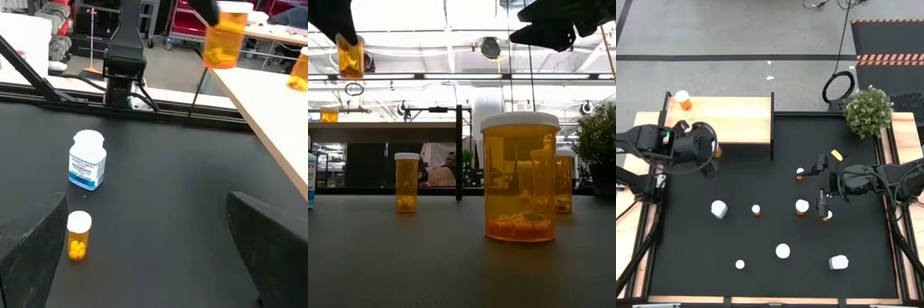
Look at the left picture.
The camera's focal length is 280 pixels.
Q1. From the tips of the fingers, how far forward along the approach axis is the white bottle at pixel (86, 160)? Report lengths in m. Leave out the unit.
A1. 0.272

Q2. how much left or right till im lined up with the white bottle at pixel (86, 160)
Report lengths in m. Leave out the unit. Use signs: + is right.
A2. -0.059

